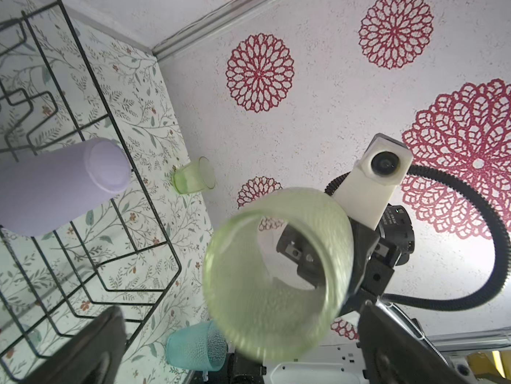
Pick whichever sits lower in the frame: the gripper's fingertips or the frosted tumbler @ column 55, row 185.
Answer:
The gripper's fingertips
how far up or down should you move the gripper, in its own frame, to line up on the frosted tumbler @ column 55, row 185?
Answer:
Down 30 mm
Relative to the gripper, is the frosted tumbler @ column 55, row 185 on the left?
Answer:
Yep
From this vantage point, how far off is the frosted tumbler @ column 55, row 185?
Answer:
248 mm
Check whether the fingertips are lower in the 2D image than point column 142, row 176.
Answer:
Yep
